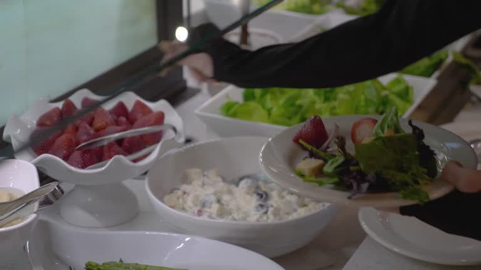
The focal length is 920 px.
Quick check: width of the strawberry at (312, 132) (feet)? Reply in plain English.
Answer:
The strawberry at (312, 132): about 0.1 feet.
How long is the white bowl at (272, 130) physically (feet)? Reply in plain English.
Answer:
It's 1.3 feet long.
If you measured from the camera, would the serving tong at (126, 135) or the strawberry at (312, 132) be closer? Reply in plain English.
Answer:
The closer one is the strawberry.
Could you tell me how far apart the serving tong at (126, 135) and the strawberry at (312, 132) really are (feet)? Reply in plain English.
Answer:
I get 1.0 feet.
